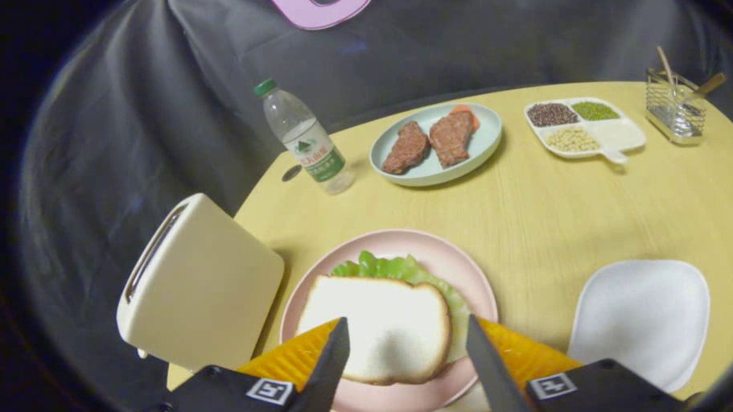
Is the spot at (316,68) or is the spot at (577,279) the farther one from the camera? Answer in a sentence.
The more distant is the spot at (316,68).
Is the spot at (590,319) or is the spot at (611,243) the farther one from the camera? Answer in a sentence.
The more distant is the spot at (611,243).
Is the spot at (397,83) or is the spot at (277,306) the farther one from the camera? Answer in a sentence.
The more distant is the spot at (397,83).
